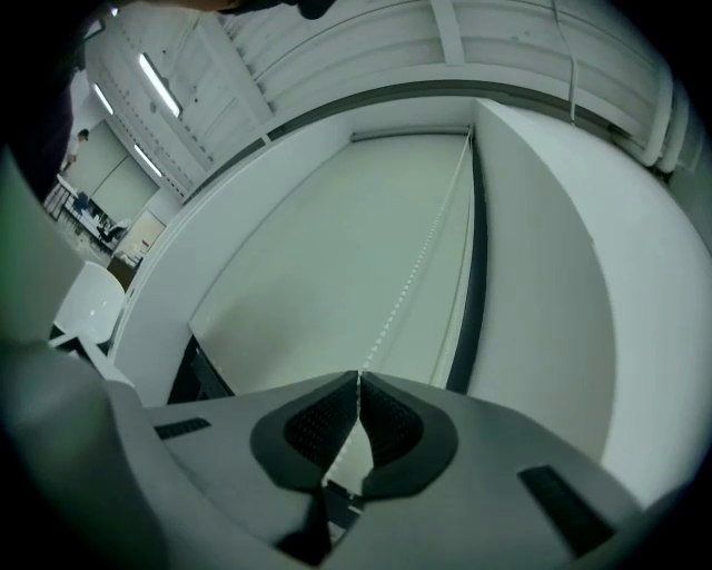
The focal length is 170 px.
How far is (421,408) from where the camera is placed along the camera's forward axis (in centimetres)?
5.6

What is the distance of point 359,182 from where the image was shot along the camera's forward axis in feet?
1.83

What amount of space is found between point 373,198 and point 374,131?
2.301 ft

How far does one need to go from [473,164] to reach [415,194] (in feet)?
1.17

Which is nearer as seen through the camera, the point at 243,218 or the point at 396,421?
the point at 396,421

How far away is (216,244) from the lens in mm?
470

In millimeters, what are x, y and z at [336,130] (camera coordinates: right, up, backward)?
(-120, 856, -731)

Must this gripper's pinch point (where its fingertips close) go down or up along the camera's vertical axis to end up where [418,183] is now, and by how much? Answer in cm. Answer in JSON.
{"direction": "up", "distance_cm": 38.6}

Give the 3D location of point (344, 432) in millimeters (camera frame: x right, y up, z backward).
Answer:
(-9, -94, -88)

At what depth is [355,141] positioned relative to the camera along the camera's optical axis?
0.83 m

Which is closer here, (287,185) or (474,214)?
(474,214)

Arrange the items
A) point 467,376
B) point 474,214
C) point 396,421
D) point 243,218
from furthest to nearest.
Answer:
point 243,218
point 474,214
point 467,376
point 396,421

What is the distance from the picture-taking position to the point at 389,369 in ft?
0.84

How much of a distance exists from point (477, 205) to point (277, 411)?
1.900 ft

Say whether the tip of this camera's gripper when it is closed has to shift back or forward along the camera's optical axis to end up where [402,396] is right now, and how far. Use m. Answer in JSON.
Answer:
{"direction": "back", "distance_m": 0.039}

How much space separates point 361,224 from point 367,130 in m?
0.85

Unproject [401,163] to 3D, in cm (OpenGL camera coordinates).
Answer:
(17.0, 48.9, -57.2)

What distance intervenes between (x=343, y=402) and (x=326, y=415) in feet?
0.05

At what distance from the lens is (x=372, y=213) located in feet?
1.47

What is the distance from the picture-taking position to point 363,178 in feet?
1.85

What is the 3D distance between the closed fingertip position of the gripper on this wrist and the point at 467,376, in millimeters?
234

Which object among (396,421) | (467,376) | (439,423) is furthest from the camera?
(467,376)

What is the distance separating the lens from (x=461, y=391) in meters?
0.21

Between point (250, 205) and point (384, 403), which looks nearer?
point (384, 403)

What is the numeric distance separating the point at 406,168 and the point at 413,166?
0.101ft

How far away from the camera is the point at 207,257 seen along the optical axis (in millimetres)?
454

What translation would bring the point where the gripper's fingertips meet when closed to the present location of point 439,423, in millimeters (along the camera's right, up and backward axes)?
(36, 5, 61)
